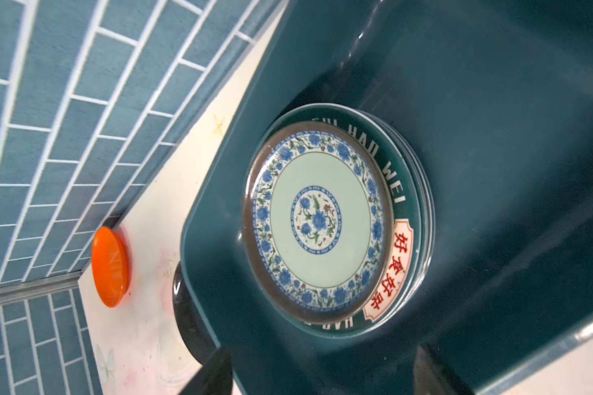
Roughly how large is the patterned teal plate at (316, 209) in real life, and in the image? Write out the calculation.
Physical size ≈ 15.2 cm
Opposite edges: (314, 322), (321, 123)
Size in the image = sqrt((321 - 314)^2 + (322 - 123)^2) = 199 px
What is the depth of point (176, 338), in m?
0.450
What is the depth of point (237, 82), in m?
0.344
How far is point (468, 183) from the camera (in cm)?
20.6
